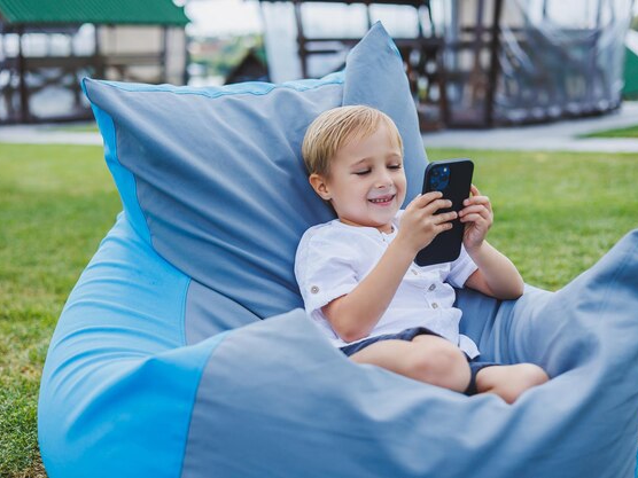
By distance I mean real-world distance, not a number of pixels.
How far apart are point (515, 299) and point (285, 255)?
2.15 ft

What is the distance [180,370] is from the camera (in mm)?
1543

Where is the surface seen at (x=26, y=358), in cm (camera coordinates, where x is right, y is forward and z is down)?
(-113, 309, 46)

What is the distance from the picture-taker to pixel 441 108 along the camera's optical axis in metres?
11.2

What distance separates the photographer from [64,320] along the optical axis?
2111 millimetres

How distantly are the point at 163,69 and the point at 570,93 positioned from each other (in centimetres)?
864

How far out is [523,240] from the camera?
15.1ft

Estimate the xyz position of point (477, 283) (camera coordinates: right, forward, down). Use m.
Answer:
(0.45, 2.26, 0.13)

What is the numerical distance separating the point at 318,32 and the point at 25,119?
6.91 m

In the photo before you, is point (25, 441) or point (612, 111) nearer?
point (25, 441)

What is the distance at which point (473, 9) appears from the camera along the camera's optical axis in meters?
10.9

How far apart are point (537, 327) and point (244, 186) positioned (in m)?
0.92

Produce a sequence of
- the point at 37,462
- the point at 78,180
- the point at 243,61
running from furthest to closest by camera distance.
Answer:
the point at 243,61 > the point at 78,180 > the point at 37,462

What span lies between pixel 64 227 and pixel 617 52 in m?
10.4

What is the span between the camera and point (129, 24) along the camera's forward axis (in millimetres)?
15752

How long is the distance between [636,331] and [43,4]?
15008mm

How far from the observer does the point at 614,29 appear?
1237 cm

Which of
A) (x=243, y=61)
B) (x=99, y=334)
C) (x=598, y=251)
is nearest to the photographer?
(x=99, y=334)

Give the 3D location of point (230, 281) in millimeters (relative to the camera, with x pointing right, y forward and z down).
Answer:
(-250, 2251, 119)

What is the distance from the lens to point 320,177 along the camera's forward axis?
2.23 meters

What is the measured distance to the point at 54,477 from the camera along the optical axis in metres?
1.81

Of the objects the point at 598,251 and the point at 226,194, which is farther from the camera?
the point at 598,251
